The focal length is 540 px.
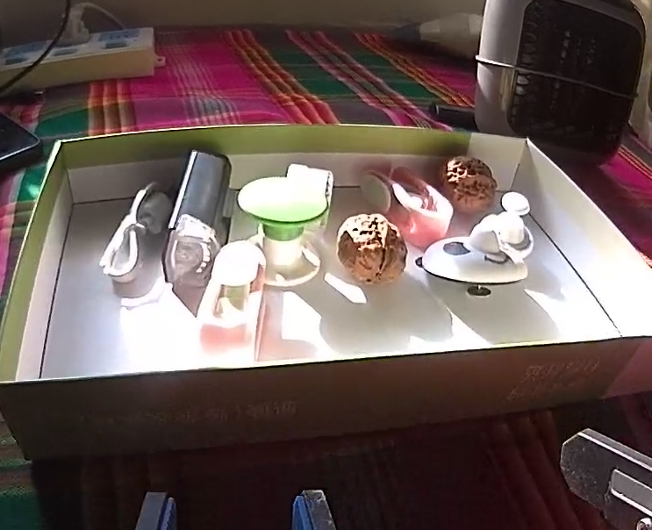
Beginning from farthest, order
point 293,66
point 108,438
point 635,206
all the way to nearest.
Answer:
point 293,66, point 635,206, point 108,438

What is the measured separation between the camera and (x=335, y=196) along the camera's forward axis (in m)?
0.268

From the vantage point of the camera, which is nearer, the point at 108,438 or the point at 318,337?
the point at 108,438

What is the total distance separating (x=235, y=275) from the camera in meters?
0.178

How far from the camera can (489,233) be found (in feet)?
0.691

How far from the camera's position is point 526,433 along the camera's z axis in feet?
0.566

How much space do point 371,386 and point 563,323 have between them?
11.9 centimetres

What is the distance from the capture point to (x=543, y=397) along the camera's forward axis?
17.3 cm

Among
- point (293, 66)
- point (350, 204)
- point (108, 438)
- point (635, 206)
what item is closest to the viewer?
point (108, 438)

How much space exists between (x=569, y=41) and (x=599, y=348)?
23.3cm

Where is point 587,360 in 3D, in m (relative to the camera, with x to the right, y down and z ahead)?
(0.088, 0.027, 0.164)

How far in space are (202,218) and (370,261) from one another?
0.211 feet

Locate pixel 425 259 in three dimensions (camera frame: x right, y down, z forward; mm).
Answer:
(39, -3, 214)

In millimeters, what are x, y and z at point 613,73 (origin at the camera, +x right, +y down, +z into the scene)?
(197, -137, 315)

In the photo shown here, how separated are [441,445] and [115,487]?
0.101 m

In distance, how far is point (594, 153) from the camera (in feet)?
1.139

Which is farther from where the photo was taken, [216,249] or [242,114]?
[242,114]

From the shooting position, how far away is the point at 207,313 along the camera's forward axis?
0.538ft

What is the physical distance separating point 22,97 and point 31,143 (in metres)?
0.120

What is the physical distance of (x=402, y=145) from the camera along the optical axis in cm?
27.0

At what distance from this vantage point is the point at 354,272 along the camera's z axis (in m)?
0.211

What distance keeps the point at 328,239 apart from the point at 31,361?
5.29 inches
